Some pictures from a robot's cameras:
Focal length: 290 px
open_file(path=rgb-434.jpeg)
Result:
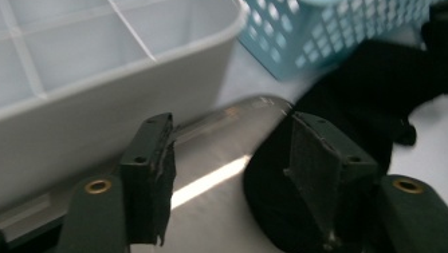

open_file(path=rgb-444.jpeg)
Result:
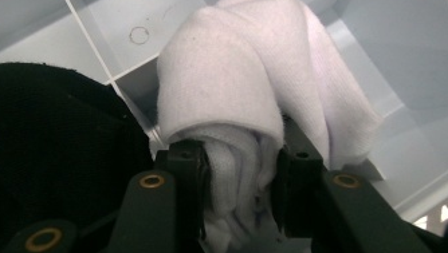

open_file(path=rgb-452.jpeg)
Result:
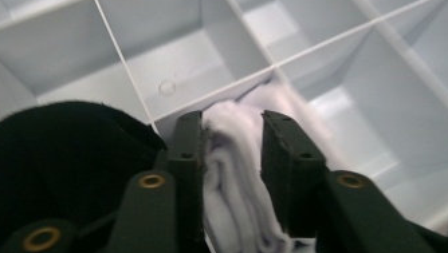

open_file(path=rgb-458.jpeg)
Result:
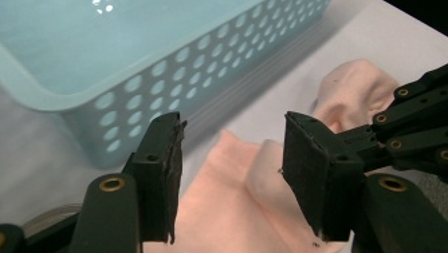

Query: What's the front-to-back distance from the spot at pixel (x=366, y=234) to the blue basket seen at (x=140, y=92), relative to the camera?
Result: 6.7cm
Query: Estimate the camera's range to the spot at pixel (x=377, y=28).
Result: 31.1cm
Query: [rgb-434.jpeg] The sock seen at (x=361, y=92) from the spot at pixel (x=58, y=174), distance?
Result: 22.1cm
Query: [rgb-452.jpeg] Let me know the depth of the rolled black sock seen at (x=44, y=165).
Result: 9.7cm
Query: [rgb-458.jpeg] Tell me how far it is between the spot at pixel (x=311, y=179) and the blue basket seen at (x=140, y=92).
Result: 8.9cm
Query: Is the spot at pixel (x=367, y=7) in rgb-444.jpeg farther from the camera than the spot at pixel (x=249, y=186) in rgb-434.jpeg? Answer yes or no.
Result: no
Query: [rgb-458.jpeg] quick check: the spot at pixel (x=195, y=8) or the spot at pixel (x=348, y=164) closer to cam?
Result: the spot at pixel (x=348, y=164)
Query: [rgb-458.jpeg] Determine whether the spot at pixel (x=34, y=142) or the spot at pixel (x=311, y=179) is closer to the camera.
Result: the spot at pixel (x=311, y=179)
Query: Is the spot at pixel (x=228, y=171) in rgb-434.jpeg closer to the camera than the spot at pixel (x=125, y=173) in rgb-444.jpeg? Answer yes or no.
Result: no
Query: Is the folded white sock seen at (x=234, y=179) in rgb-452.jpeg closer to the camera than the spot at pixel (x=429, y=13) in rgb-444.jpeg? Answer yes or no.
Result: yes
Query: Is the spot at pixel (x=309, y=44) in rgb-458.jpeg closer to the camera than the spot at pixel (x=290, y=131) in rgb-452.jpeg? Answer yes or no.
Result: no
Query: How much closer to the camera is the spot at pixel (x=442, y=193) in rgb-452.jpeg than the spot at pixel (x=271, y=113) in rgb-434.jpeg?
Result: 10.6cm
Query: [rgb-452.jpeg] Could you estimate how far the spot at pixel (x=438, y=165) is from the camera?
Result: 15.4cm
